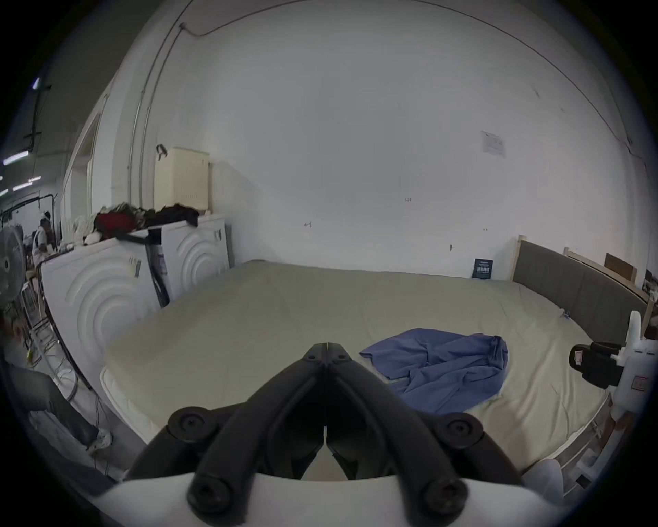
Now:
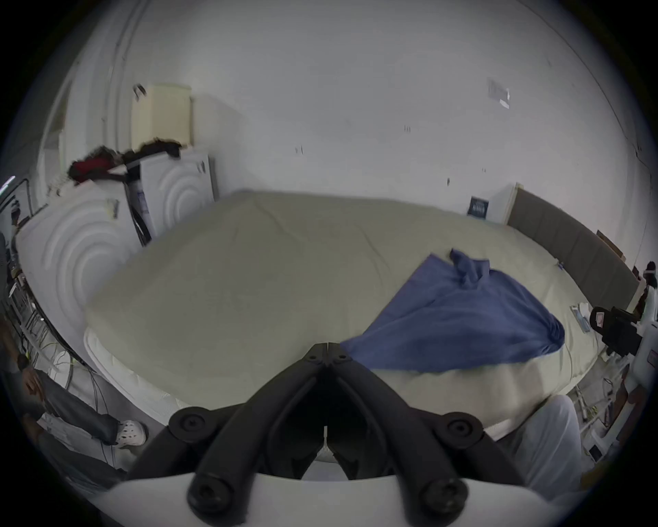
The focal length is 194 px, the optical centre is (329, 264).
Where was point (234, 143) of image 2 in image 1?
[248, 214]
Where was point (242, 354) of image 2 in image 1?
hidden
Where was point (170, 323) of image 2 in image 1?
[184, 385]
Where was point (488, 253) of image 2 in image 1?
[486, 319]
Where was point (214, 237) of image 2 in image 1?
[225, 311]
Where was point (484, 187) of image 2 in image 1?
[486, 247]
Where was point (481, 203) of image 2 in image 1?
[485, 263]
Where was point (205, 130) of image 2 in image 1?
[223, 197]
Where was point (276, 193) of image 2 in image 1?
[286, 265]
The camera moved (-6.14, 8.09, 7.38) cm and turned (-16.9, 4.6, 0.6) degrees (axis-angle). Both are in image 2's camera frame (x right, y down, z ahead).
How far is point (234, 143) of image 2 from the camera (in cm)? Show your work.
Match in image 1: (248, 214)
Lens distortion: too large to triangulate
Depth: about 104.1 cm
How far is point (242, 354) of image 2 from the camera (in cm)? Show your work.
Match in image 1: hidden, so can't triangulate
Depth: about 27.6 cm
